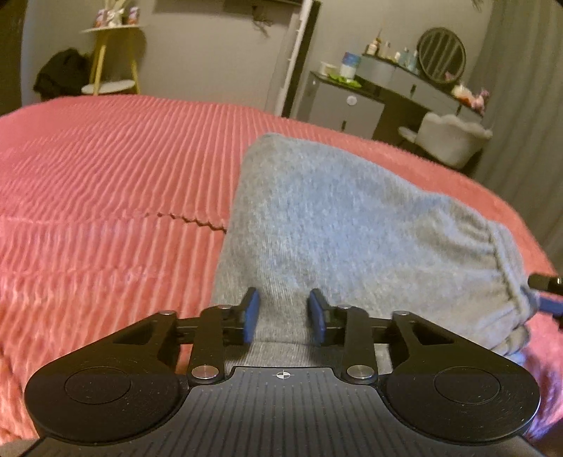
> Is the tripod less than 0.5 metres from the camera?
I don't see the tripod anywhere in the frame.
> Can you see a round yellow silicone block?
no
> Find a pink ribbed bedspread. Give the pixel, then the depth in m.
<106, 183>, 0.26 metres
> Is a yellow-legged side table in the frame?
yes
